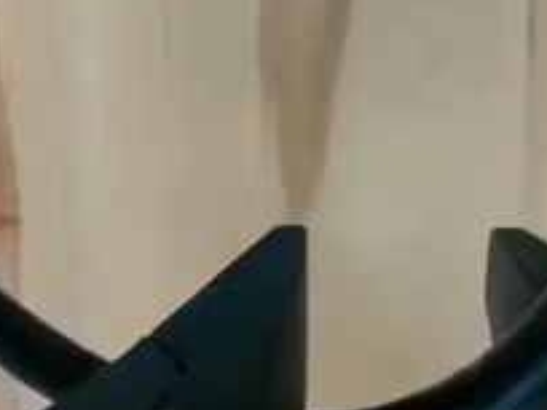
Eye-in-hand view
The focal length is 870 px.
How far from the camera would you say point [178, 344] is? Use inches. 3.0 inches
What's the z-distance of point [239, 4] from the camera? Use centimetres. 26.8 centimetres
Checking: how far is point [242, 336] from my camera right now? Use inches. 3.0 inches
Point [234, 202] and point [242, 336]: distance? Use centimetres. 21.0 centimetres
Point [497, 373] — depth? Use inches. 3.2 inches
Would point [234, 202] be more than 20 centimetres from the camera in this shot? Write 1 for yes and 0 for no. 1
